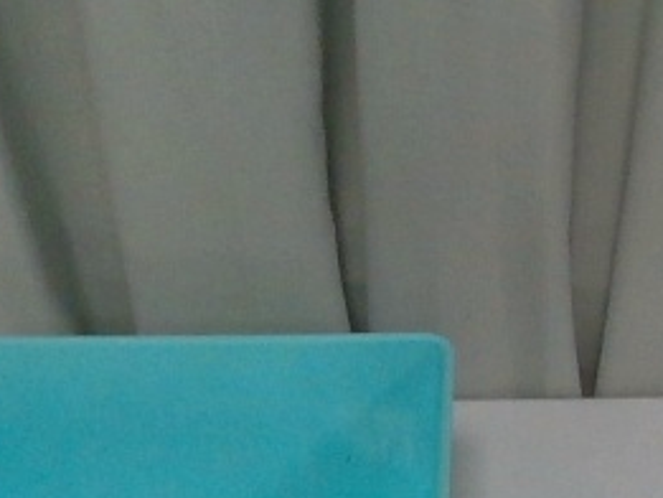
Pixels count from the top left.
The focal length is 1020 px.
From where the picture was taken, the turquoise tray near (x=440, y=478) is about 13.6 inches away.
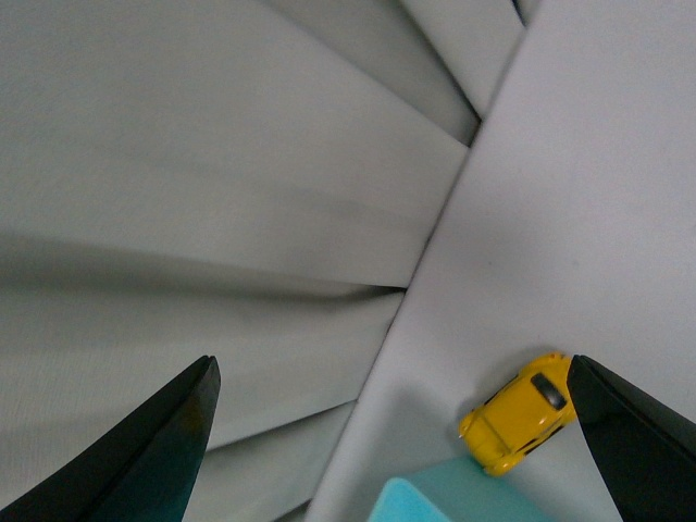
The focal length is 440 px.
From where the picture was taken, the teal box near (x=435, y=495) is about 10.8 inches away.
